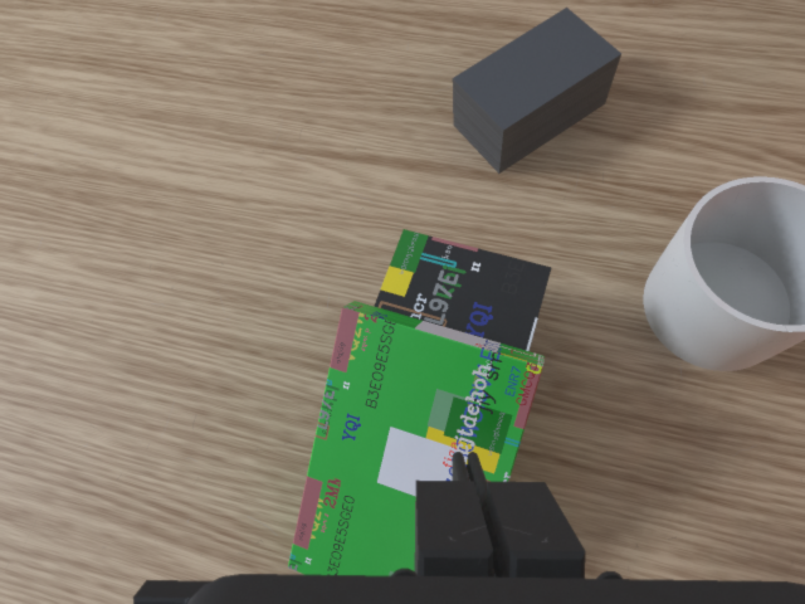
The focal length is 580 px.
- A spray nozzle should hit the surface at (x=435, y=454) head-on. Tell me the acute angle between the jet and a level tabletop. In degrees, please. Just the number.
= 57
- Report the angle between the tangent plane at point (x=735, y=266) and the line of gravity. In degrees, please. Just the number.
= 90
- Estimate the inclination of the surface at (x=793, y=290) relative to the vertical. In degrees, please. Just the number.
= 3
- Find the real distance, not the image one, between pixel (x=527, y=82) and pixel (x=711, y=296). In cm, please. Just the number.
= 12.8
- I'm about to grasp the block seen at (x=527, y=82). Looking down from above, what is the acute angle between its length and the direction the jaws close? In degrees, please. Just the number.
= 35
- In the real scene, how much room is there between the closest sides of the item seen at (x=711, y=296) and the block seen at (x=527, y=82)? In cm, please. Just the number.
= 8.0
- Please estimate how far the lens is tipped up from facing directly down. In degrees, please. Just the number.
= 23
